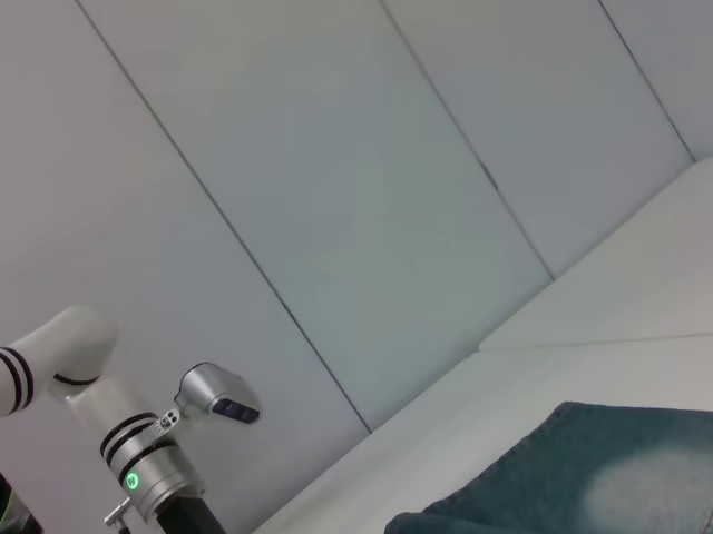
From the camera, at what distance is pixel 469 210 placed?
105.0 centimetres

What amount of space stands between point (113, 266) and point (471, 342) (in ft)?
1.722

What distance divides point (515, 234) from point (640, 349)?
0.418 m

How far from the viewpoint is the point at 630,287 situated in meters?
0.855

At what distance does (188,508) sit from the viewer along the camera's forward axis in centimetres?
59.5

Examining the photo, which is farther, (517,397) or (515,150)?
(515,150)

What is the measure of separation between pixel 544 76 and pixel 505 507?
2.554 ft

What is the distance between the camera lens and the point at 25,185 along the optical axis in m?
0.841

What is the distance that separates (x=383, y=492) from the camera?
744mm

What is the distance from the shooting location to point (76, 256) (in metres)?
0.854

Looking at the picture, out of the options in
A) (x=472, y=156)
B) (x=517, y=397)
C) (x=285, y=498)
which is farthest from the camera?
(x=472, y=156)

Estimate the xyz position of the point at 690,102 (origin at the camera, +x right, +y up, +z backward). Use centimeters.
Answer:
(55.9, 28.4, -116.6)

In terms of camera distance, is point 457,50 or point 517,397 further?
point 457,50

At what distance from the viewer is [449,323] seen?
40.23 inches

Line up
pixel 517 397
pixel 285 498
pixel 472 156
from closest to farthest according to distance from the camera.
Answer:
pixel 517 397 → pixel 285 498 → pixel 472 156

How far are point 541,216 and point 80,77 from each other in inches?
27.79

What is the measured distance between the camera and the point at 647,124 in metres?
1.185

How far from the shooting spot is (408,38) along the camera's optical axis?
1.039m

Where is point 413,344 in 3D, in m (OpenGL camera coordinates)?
(0.075, -0.112, -0.999)

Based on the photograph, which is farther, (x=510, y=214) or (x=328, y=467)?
(x=510, y=214)

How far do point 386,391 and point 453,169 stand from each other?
1.167 ft

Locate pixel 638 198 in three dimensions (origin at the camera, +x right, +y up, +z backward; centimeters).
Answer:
(47.2, 12.1, -116.4)

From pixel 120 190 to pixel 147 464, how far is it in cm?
40.3
